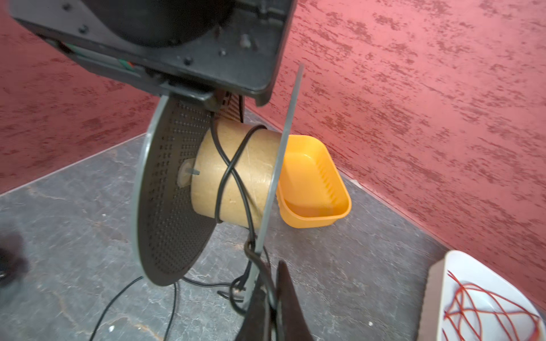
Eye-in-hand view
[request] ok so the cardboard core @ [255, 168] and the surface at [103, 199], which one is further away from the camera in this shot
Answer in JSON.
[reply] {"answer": "surface at [103, 199]"}
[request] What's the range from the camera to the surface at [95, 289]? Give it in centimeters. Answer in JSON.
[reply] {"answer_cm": 30.6}
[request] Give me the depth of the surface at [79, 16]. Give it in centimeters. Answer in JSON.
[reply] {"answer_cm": 7.1}
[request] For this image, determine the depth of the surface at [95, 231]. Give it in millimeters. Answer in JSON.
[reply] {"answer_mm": 358}
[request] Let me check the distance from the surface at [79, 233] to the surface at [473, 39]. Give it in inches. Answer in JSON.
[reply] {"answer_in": 29.5}
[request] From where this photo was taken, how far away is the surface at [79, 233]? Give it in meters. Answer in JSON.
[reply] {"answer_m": 0.351}
